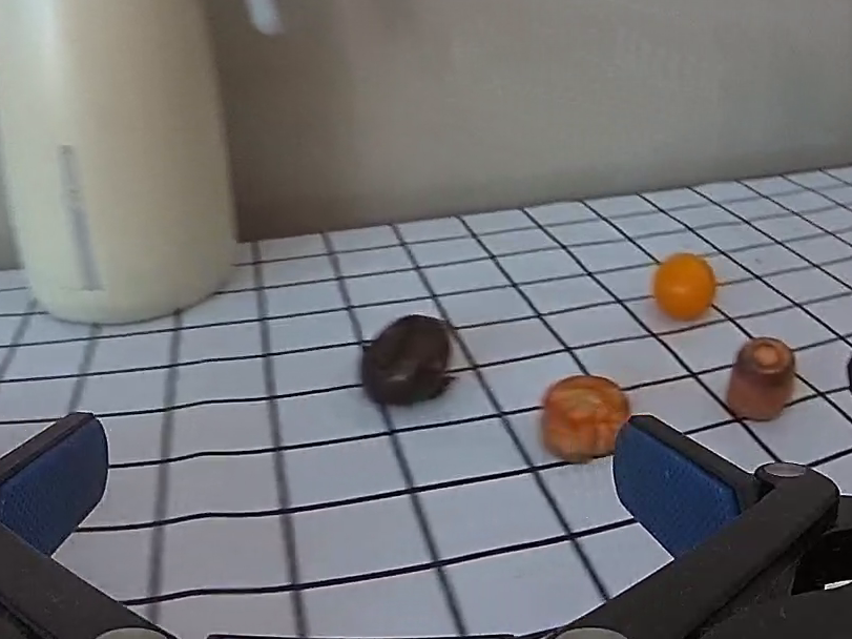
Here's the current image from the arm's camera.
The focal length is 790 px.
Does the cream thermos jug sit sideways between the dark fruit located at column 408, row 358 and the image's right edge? No
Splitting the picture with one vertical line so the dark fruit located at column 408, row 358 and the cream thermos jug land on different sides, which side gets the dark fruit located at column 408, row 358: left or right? Right
